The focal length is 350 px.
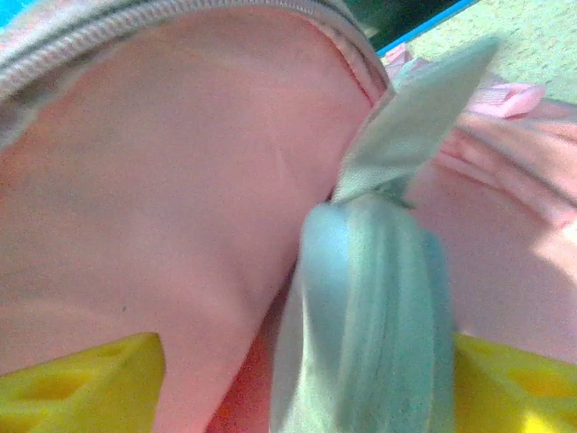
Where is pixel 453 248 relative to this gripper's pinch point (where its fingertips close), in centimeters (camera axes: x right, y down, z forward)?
(8.4, -2.0, 9.1)

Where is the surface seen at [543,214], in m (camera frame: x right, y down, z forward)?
(0.118, -0.003, 0.162)

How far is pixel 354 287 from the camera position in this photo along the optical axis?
0.268ft

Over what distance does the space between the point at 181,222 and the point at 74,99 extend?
6.2 centimetres

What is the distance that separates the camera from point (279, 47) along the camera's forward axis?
0.445 ft

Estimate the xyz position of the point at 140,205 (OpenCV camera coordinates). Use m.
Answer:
(-0.057, -0.006, 0.133)

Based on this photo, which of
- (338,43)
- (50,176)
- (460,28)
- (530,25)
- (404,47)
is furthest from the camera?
(404,47)

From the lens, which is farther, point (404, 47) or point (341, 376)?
point (404, 47)

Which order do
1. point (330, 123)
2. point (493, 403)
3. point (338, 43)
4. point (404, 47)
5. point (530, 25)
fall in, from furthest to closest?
point (404, 47), point (530, 25), point (330, 123), point (338, 43), point (493, 403)

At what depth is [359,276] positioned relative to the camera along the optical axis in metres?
0.082

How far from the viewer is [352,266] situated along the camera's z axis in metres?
0.085

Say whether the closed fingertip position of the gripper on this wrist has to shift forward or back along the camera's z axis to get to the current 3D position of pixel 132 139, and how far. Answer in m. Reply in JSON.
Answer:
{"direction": "forward", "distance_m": 0.028}

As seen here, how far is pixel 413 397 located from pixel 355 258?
0.032 m

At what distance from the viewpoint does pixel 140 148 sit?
12.4cm

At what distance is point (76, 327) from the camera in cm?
12.6

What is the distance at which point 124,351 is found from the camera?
7.9cm

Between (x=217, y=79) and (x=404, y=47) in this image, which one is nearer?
(x=217, y=79)

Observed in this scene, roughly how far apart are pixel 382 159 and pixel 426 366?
0.056 metres

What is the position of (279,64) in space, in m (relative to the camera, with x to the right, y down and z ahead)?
(-0.004, -0.063, 0.142)

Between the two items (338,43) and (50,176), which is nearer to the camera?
(50,176)

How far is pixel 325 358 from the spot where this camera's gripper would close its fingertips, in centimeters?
1.7

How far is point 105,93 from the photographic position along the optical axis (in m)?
0.104

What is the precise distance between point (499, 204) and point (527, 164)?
2.3cm

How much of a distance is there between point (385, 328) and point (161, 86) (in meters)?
0.102

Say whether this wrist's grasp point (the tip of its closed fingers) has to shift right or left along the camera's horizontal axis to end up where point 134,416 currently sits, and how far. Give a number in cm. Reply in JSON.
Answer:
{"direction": "left", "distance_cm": 3.6}

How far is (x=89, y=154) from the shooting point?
0.112 meters

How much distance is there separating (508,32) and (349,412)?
1.246 ft
